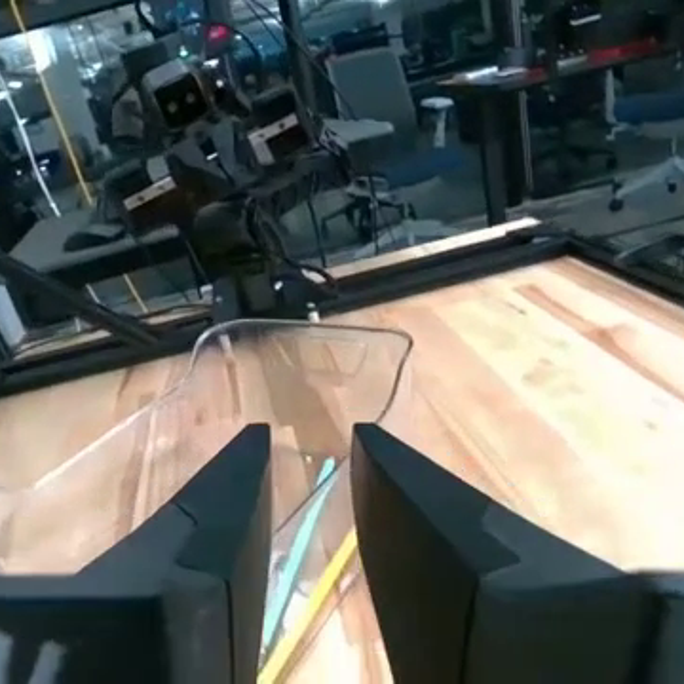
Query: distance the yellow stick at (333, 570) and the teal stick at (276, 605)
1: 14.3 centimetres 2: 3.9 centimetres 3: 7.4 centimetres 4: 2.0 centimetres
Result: 2
